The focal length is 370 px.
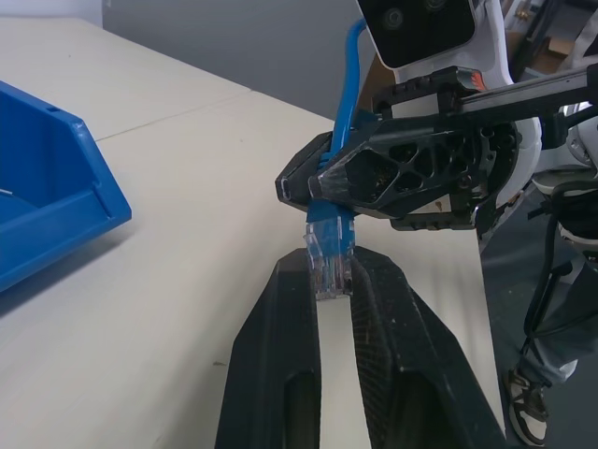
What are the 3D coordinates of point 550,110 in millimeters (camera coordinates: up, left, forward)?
(35, -77, 112)

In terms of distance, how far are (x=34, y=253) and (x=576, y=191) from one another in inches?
12.63

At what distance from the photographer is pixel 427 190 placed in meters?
0.122

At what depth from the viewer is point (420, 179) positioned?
11.6 cm

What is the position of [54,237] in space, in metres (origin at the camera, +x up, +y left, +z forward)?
(-0.005, 0.117, 0.175)

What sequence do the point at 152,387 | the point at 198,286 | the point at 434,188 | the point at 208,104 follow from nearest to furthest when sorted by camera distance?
the point at 434,188, the point at 152,387, the point at 198,286, the point at 208,104

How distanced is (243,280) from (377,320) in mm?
175

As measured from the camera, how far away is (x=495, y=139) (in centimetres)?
13.5

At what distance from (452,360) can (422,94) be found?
108mm

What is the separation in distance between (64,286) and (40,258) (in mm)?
29

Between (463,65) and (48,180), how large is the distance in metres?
0.235

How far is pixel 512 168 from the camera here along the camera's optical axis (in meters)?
0.140

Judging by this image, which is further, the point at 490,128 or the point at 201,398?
the point at 201,398

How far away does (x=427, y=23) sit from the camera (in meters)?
0.138

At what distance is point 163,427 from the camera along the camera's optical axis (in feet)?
0.505

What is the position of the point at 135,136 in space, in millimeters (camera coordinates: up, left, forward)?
(83, 151, 340)

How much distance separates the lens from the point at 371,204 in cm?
10.8

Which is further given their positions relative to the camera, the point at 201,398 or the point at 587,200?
the point at 587,200

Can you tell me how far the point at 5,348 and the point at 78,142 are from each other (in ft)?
0.356

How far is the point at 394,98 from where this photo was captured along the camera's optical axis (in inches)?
5.90

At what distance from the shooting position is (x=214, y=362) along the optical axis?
184 mm

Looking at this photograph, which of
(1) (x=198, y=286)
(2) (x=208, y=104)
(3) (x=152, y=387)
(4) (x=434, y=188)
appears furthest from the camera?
(2) (x=208, y=104)

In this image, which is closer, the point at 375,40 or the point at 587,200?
the point at 375,40
